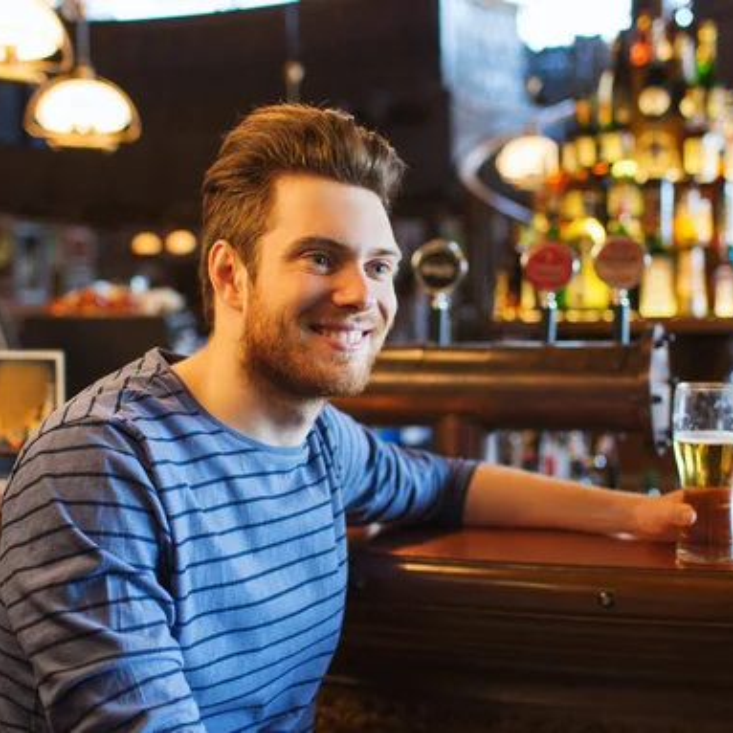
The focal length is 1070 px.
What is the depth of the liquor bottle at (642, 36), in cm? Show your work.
Endpoints: (646, 12), (639, 66)
True size ≈ 22.1 cm
Apparent size = √((646 − 639)² + (66 − 12)²) = 54 px
Depth = focal length × true size ÷ apparent size = 1070 × 22.1 ÷ 54 = 437.9 cm
